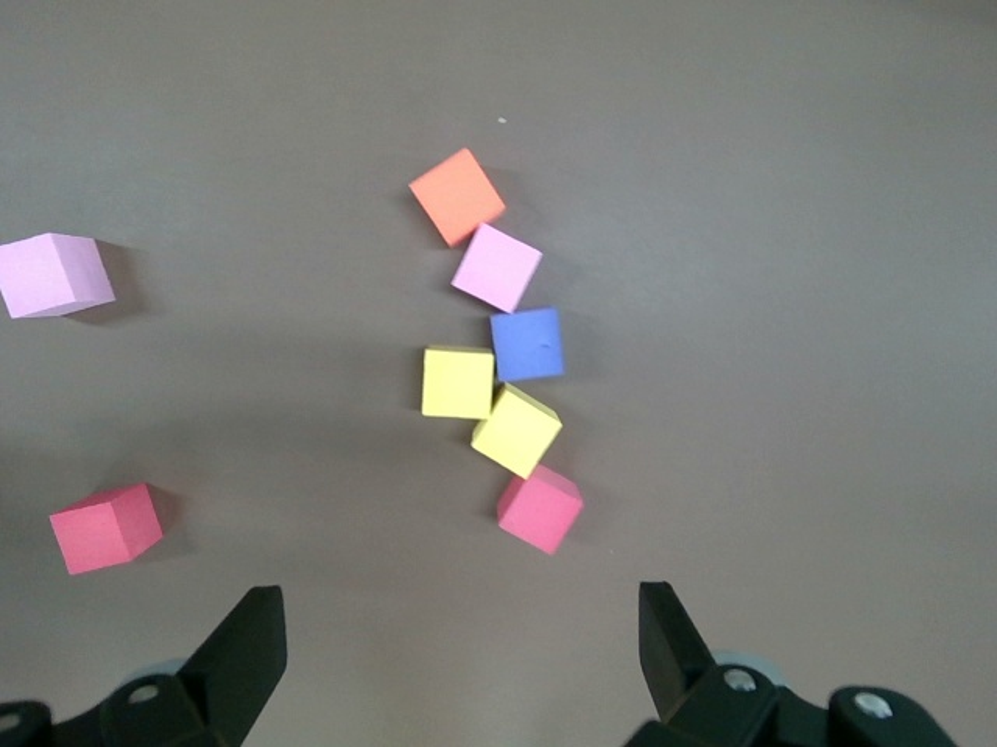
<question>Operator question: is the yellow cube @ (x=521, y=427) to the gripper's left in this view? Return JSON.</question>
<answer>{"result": false}</answer>
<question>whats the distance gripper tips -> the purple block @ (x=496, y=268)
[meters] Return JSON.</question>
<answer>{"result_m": 0.400}</answer>
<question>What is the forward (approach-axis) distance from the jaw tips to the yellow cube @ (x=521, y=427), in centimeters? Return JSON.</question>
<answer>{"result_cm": 38.8}</answer>
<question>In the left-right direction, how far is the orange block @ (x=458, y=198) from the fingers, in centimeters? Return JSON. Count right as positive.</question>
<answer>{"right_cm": -2.3}</answer>
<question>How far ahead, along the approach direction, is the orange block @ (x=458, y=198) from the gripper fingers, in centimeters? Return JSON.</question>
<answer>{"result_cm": 37.8}</answer>
